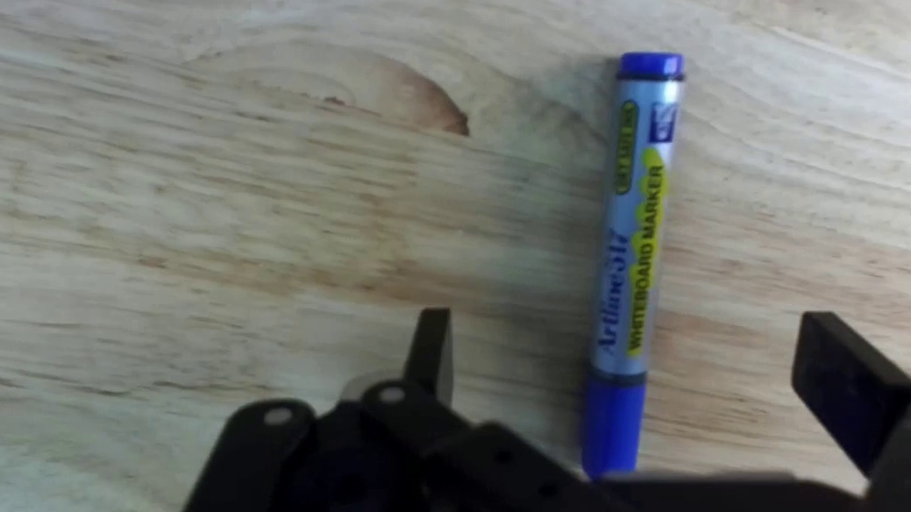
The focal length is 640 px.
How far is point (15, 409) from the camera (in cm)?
19.1
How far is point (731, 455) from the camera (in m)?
0.220
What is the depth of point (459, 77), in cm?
17.7
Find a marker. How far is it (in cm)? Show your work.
Location: (650, 74)
Opposite edges: (600, 262), (659, 268)
Apparent size = √((659 − 600)² + (268 − 262)²) = 59 px
Real size ≈ 1.7 cm
Depth = focal length × real size ÷ apparent size = 640 × 1.7 ÷ 59 = 18.4 cm
